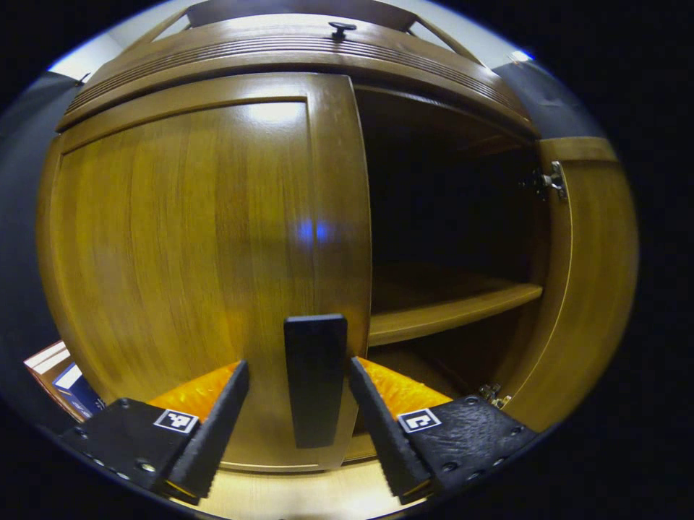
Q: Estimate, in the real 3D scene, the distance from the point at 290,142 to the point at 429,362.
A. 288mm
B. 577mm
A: B
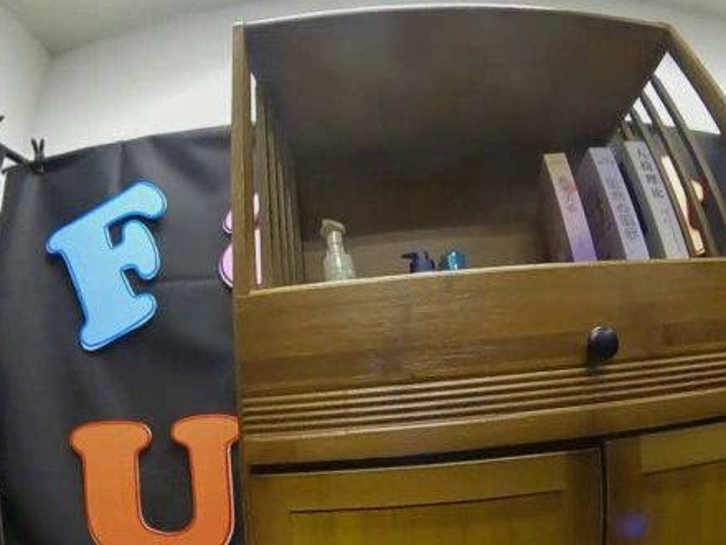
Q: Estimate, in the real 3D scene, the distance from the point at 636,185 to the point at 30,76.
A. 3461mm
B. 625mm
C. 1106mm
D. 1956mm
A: D
